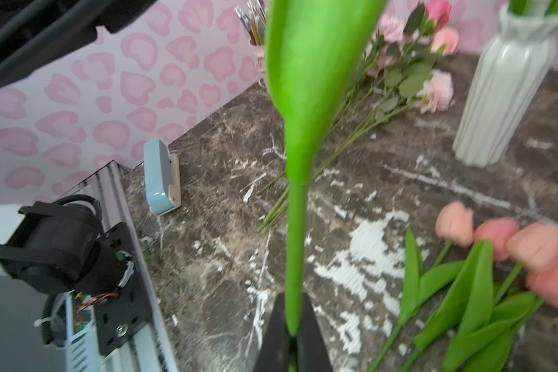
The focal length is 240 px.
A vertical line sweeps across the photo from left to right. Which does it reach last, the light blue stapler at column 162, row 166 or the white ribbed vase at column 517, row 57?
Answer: the white ribbed vase
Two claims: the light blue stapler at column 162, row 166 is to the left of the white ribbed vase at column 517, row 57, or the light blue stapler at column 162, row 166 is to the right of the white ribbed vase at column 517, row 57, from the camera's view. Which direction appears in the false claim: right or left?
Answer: right
